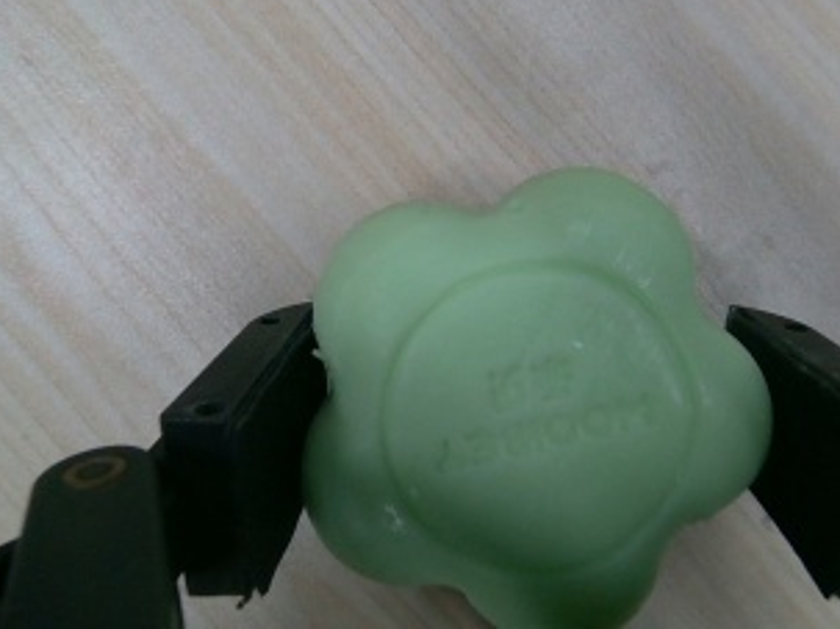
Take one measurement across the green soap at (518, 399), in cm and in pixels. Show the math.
Physical size ≈ 5.3 cm
Edge pixels: (331, 399), (766, 399)
Apparent size = 766 - 331 = 435 px
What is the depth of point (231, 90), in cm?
10.4
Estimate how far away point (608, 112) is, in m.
0.107
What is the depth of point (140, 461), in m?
0.065
